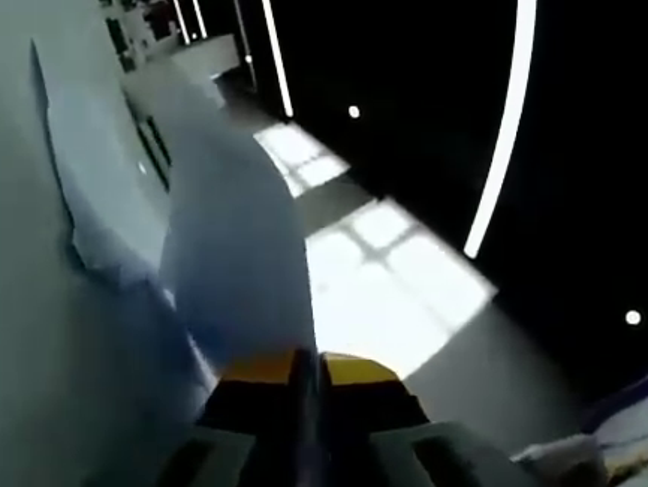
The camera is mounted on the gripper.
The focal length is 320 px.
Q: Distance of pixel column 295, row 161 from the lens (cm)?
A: 422.2 centimeters
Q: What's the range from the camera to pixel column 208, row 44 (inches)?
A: 179.8 inches
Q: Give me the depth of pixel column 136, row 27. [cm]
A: 242.9 centimeters
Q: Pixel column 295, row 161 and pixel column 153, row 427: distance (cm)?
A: 429.4 centimeters
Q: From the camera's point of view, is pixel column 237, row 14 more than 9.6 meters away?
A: no
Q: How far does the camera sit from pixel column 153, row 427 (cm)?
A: 11.5 centimeters
